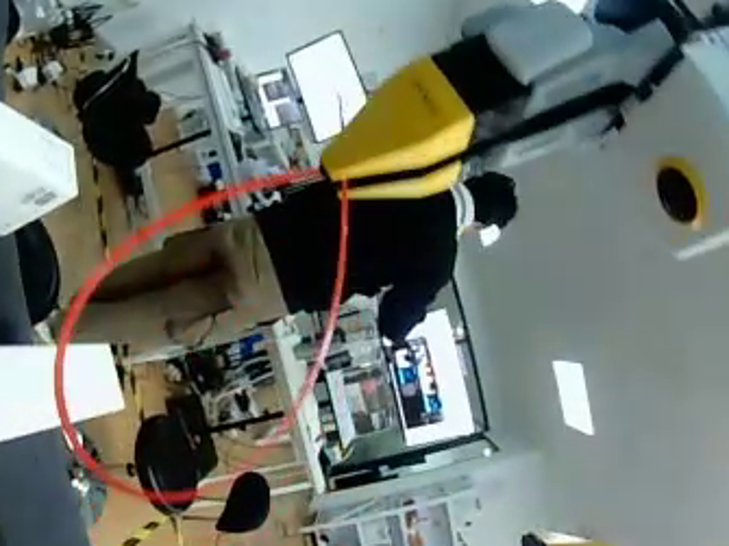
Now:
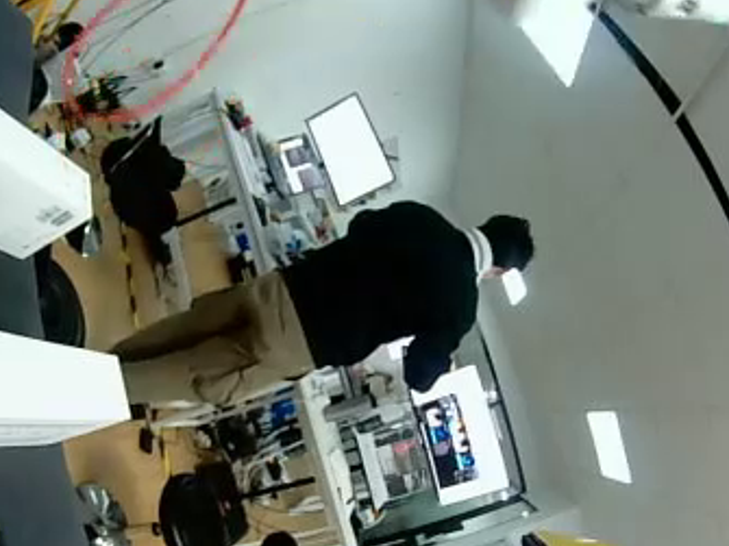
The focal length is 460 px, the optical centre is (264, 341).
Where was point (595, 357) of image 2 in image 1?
[564, 308]
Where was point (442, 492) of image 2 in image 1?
[409, 432]
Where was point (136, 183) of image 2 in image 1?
[110, 122]
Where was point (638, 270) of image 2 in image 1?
[615, 231]
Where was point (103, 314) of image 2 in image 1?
[74, 251]
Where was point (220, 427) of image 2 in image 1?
[190, 359]
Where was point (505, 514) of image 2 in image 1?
[468, 451]
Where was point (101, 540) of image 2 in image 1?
[77, 482]
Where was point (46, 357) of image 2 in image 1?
[43, 363]
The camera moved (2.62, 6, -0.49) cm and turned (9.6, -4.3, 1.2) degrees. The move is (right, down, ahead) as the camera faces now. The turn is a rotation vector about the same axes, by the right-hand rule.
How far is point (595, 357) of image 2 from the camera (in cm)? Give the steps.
In image 1: (564, 308)
Lens distortion: too large to triangulate
Depth ≈ 277.0 cm
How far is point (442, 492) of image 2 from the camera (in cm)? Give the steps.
In image 1: (409, 432)
Lens distortion: too large to triangulate
Depth ≈ 195.9 cm
